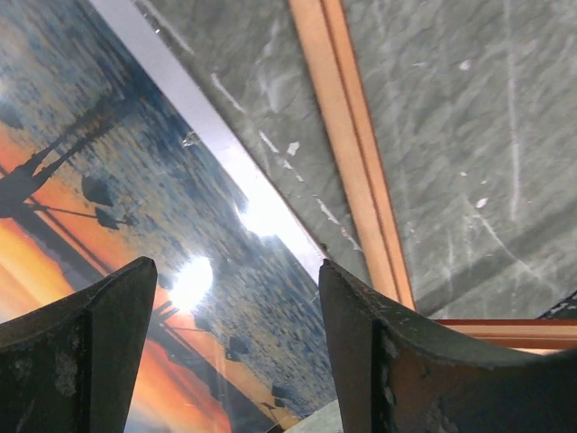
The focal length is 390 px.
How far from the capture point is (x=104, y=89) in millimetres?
194

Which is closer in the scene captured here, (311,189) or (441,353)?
(441,353)

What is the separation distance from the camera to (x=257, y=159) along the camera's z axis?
0.232 metres

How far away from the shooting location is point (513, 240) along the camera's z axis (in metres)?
0.303

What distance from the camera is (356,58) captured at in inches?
8.62

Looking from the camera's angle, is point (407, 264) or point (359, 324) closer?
point (359, 324)

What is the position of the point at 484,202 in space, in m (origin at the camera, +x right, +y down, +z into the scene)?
(0.135, -0.010, 0.283)

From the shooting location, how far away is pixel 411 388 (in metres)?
0.066

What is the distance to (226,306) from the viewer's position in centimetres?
26.3

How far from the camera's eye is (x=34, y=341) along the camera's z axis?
0.067 m

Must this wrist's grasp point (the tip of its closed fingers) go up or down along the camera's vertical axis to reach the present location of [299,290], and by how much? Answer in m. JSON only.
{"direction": "down", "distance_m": 0.033}

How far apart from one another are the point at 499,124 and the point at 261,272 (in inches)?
7.11

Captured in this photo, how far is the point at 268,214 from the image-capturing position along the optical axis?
0.800 ft

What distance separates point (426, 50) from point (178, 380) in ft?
0.896

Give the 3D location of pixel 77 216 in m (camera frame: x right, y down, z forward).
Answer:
(-0.123, 0.000, 0.216)

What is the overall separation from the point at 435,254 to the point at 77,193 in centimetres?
24.3

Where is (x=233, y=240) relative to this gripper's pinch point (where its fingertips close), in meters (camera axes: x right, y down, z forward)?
(-0.014, -0.003, 0.097)

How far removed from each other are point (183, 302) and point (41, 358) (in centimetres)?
19.4

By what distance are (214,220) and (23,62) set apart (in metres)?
0.129

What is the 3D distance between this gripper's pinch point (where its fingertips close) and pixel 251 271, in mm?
111

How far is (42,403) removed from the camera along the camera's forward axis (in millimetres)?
66

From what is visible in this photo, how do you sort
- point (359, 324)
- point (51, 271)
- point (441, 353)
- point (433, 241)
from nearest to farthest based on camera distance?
1. point (441, 353)
2. point (359, 324)
3. point (51, 271)
4. point (433, 241)

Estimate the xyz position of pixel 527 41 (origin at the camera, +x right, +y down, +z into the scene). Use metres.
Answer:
(0.141, -0.103, 0.243)

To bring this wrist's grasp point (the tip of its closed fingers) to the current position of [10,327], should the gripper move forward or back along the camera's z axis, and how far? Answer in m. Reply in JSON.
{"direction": "back", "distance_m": 0.072}

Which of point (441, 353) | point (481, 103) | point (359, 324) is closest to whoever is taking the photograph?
point (441, 353)

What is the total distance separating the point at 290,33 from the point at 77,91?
4.56 inches

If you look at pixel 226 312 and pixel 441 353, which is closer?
pixel 441 353
